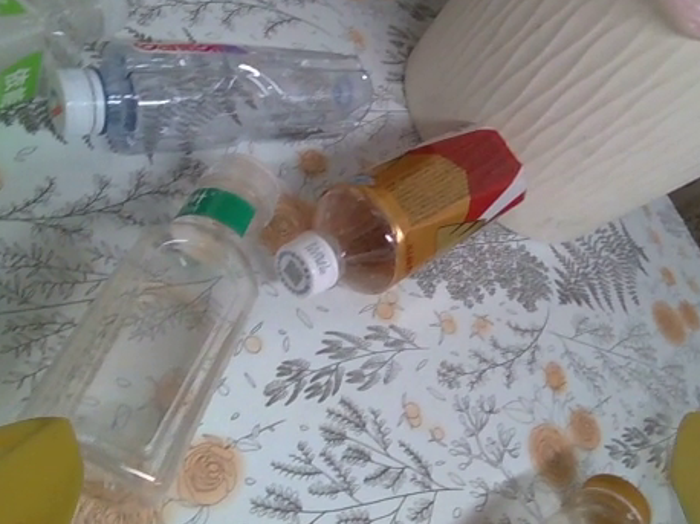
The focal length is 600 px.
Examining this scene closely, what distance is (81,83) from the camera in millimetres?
273

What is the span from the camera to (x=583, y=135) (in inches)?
14.41

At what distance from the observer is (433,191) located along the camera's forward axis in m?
0.331

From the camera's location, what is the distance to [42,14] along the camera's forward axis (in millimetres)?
262

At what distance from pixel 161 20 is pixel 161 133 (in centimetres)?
11.7

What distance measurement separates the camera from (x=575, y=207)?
1.385 ft

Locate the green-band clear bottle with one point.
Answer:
(162, 333)

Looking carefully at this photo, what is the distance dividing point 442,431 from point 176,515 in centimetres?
15.3

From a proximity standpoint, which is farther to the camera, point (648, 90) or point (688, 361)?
point (688, 361)

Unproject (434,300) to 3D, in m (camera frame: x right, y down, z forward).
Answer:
(0.055, 0.024, 0.386)

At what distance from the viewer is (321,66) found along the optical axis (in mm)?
347

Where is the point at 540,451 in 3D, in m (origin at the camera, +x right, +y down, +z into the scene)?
(0.119, 0.118, 0.374)

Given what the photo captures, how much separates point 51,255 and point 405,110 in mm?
285

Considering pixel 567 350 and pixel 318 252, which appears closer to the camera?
pixel 318 252

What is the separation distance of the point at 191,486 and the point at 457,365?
0.176m

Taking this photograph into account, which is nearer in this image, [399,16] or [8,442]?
[8,442]

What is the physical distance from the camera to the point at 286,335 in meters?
0.320

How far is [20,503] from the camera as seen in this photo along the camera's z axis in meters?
0.082
